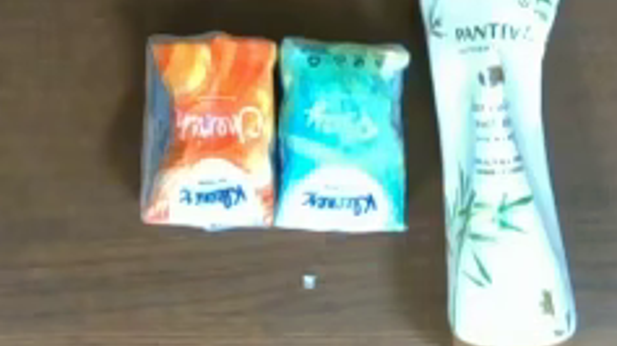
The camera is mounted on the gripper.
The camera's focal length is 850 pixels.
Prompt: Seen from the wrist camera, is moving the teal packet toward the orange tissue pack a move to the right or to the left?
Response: Left.

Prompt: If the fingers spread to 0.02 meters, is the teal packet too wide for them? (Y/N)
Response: Y.

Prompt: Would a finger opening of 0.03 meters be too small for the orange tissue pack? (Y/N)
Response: Y.

